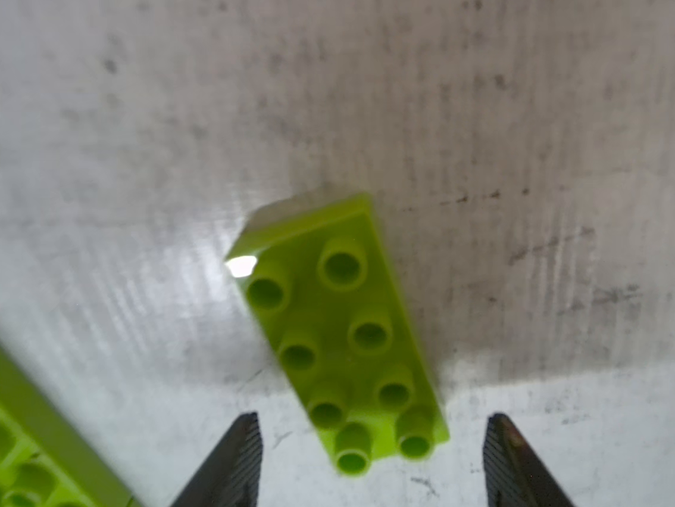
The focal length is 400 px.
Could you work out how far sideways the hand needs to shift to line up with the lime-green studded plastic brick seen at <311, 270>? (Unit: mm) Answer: Should be 13 mm to the left.
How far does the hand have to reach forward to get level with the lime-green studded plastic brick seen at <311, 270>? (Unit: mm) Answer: Roughly 5 mm ahead of the tips.
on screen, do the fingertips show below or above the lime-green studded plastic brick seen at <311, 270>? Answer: In the picture, the fingertips are below the lime-green studded plastic brick seen at <311, 270>.
